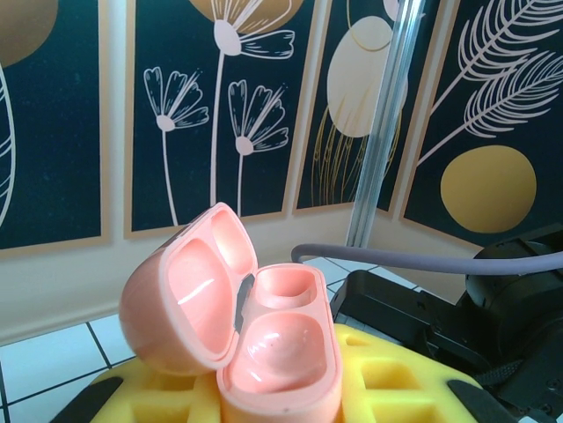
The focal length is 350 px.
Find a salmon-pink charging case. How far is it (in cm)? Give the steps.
Position in the image: (200, 310)
Edges: (150, 255), (340, 397)
Size in the image = √((340 − 150)² + (397 − 255)²) = 237 px
Physical size ≈ 4.1 cm
Distance from the camera = focal length × physical size ÷ size in the image = 350 × 4.1 ÷ 237 = 6.1 cm
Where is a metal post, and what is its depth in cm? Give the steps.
Position in the image: (405, 28)
Edges: (373, 120), (396, 125)
Size in the image = √((396 − 373)² + (125 − 120)²) = 24 px
Physical size ≈ 5.6 cm
Distance from the camera = focal length × physical size ÷ size in the image = 350 × 5.6 ÷ 24 = 81.7 cm
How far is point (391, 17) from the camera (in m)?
0.76
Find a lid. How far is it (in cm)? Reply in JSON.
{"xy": [208, 263], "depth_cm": 7.9}
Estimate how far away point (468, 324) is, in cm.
21.9
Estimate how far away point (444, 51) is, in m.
0.73
